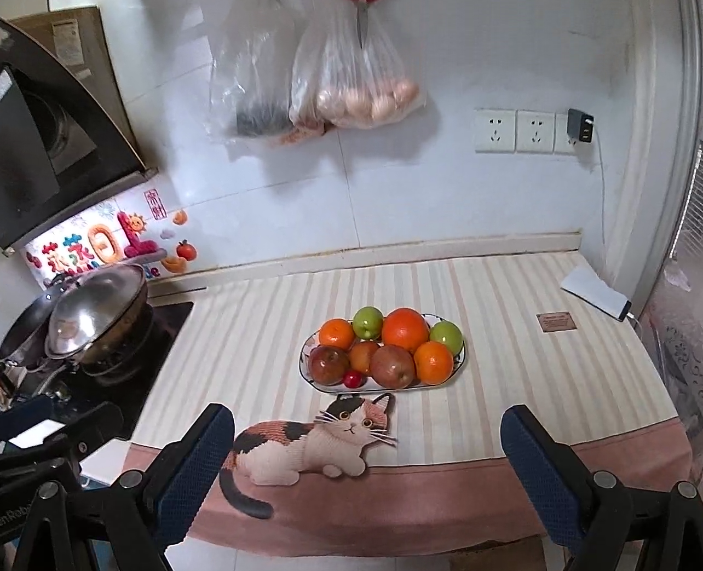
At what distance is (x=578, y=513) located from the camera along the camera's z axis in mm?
54

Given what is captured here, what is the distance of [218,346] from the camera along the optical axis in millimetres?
671

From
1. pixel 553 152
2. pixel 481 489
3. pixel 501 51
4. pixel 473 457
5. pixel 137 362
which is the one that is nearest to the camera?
pixel 481 489

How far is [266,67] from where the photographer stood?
441 mm

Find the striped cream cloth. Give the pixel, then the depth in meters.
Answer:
(270, 335), 0.670 meters

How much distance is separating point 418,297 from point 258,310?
1.151 ft

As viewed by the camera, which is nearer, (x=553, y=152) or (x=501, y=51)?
(x=501, y=51)

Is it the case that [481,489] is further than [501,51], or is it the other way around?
[501,51]

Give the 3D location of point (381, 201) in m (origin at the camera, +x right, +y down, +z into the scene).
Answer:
(0.063, -0.180, 0.706)

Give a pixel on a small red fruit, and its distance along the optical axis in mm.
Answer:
[352,378], 509 mm

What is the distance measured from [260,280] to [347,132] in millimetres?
419

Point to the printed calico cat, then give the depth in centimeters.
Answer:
[313,442], 46.7 centimeters

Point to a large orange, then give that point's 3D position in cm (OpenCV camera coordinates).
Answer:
(405,329), at (8.3, 6.7, 51.6)

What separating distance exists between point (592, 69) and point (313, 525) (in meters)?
0.939

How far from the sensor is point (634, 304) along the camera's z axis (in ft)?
2.039

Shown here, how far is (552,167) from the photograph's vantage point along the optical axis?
1.996ft

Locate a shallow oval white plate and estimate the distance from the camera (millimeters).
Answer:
(457, 366), 501 millimeters

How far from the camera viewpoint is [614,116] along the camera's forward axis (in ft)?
1.634

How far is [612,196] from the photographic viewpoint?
57.5 centimetres

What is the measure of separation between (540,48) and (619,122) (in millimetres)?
250

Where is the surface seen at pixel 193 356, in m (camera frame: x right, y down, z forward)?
(-0.341, 0.147, 0.661)

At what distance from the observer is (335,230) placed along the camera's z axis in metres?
0.759

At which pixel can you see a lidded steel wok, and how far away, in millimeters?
(94, 313), 555 millimeters
